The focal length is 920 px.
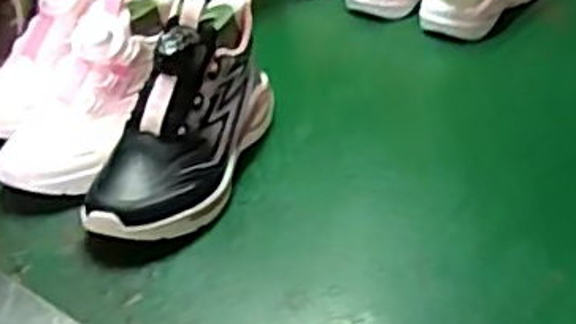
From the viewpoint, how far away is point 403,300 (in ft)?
2.085

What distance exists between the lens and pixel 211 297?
2.147 feet

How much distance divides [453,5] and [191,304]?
437 millimetres

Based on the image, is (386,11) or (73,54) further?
(386,11)

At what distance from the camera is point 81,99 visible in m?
0.757

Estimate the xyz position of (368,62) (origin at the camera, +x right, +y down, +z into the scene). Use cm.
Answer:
(8.2, -10.1, 94.5)

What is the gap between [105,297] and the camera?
2.129ft

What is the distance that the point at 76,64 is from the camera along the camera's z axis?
29.99 inches

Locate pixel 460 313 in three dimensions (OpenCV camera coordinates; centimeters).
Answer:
(11.6, 10.2, 62.2)

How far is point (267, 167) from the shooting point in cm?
78.9

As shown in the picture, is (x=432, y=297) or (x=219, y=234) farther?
(x=219, y=234)

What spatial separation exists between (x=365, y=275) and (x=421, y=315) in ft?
0.181

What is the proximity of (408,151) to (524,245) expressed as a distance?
0.508ft

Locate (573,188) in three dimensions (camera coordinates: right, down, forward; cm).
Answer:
(23.0, 2.1, 74.9)

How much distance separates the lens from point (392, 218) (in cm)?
71.1

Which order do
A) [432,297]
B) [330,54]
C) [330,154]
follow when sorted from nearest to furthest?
[432,297]
[330,154]
[330,54]

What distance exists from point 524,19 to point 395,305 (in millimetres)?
464

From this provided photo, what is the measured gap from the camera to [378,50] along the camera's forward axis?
968mm

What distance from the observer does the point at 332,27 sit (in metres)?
1.008

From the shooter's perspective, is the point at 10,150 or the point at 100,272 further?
the point at 10,150

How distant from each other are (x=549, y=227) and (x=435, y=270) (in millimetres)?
106

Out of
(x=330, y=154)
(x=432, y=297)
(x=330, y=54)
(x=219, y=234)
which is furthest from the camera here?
(x=330, y=54)

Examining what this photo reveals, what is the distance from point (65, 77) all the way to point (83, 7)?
7.6 cm
